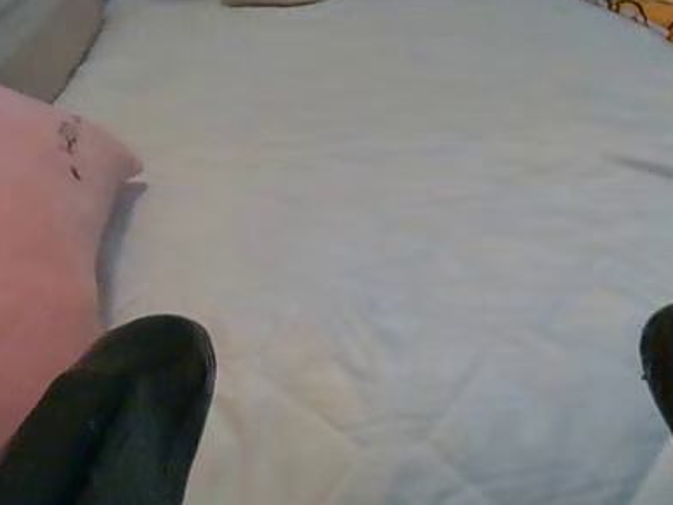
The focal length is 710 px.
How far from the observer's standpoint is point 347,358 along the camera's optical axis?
42.0 centimetres

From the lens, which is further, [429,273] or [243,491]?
[429,273]

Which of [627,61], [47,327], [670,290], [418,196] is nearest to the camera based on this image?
[47,327]

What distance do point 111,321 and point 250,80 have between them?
19.08 inches

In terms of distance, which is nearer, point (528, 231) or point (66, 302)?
point (66, 302)

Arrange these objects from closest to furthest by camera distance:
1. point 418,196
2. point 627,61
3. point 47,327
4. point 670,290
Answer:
point 47,327
point 670,290
point 418,196
point 627,61

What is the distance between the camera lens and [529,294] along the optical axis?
0.457 metres

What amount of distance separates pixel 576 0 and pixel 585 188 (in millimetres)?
608

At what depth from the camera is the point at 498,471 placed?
1.196ft

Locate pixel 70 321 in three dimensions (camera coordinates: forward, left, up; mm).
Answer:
(376, 139, -37)

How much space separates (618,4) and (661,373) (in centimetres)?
102.5

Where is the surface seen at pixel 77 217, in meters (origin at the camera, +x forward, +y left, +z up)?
(0.451, 0.161, 0.021)

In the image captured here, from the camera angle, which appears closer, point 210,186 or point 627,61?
point 210,186

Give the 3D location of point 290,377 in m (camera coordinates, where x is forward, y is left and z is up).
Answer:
(0.412, 0.026, -0.073)

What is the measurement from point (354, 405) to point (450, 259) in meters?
0.150

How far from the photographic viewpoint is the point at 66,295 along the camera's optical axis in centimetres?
38.6

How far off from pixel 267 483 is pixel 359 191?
0.295 metres

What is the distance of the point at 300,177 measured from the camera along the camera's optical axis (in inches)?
24.90

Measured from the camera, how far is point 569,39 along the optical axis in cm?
89.8

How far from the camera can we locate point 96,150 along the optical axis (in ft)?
1.737

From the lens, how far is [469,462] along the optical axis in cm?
36.8

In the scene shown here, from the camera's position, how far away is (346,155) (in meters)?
0.670

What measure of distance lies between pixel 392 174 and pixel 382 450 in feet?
1.002
